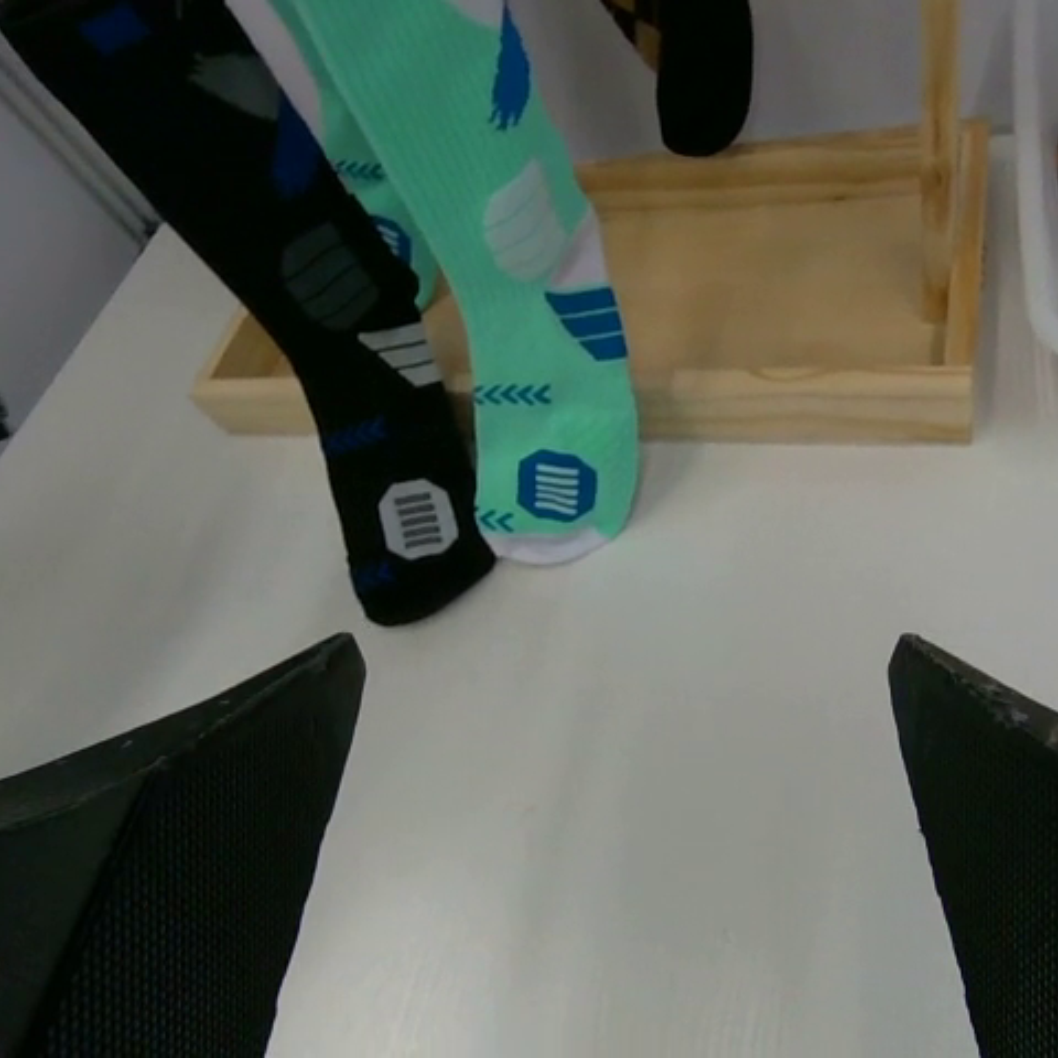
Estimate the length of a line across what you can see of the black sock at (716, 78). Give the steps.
True span ≈ 6.7 cm
Edge pixels: (657, 78), (750, 78)
Span in pixels = 750 − 657 = 93 px
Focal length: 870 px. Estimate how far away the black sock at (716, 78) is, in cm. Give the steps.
Depth = focal length × true span / span in pixels = 870 × 6.7 / 93 = 62.7 cm
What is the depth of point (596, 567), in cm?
53.0
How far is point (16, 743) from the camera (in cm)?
58.7
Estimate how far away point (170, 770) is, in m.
0.088
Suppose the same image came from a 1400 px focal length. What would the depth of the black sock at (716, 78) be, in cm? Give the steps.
Depth = focal length × true span / span in pixels = 1400 × 6.7 / 93 = 100.9 cm
